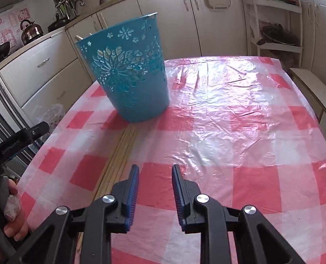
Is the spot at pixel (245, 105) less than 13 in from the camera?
Yes.
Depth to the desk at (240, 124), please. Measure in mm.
About 200 mm.
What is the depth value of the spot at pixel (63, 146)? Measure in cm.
About 25.5 cm.
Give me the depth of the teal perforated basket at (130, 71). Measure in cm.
About 18.8 cm.
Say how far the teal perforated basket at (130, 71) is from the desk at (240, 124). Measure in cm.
About 16.4 cm.
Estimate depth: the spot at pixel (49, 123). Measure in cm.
About 73.7 cm.
